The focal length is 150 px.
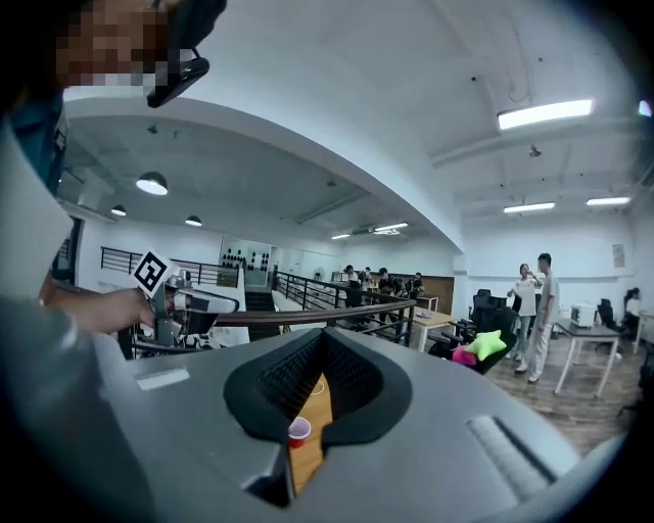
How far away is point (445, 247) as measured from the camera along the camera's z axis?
4.59 metres

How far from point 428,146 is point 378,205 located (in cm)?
258.2

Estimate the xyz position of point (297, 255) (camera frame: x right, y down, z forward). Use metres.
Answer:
(-1.246, 0.028, 6.961)

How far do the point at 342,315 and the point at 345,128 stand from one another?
162.8 cm

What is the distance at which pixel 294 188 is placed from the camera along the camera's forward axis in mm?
4306

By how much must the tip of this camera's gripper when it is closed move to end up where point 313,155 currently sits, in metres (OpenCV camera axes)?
(-0.087, -0.842, 0.986)

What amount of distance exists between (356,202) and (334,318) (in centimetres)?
435.6

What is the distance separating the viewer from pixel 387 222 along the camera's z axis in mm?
5647

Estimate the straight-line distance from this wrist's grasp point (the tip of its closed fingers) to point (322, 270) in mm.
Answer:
7034

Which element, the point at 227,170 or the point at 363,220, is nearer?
the point at 227,170

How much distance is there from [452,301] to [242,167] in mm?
7472

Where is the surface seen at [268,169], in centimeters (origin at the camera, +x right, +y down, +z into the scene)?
(-141.5, -215.0, 341.4)

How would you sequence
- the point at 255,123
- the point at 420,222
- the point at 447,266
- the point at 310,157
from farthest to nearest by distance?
the point at 447,266, the point at 420,222, the point at 310,157, the point at 255,123

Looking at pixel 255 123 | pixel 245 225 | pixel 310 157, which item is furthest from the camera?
pixel 245 225

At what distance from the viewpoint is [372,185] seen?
4.631 ft

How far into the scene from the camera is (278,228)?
257.93 inches

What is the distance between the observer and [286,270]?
22.140 feet

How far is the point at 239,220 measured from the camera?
18.651 ft

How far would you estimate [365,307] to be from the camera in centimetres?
130.6

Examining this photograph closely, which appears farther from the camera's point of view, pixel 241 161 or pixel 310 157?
pixel 241 161

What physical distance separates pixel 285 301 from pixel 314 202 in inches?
142.94

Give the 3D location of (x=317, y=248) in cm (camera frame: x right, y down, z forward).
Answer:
(-36.6, -30.7, 717.3)

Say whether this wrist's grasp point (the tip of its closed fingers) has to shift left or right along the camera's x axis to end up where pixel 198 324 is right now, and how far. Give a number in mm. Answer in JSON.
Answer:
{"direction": "left", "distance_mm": 228}

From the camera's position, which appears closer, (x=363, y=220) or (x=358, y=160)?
(x=358, y=160)

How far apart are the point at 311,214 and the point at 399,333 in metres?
5.24

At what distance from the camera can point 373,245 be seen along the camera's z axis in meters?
6.98

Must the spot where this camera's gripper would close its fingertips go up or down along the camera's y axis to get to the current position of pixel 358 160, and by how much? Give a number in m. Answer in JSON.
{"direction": "up", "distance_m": 0.884}
